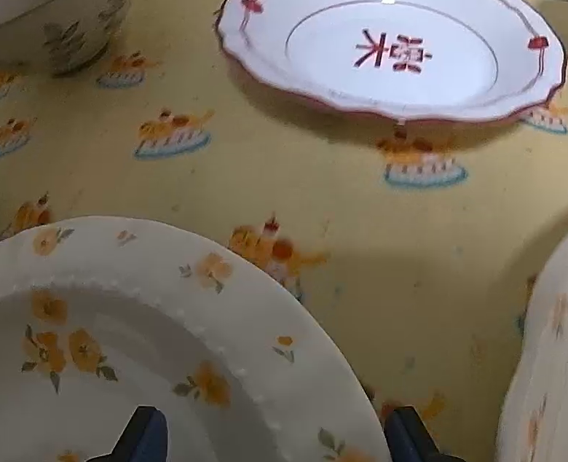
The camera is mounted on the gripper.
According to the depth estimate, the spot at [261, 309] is 11 centimetres from the camera.
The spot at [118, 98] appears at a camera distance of 23 centimetres.
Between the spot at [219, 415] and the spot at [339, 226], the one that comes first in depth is the spot at [219, 415].
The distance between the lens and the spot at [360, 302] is 15 centimetres.
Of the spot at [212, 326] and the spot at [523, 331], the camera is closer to the spot at [212, 326].
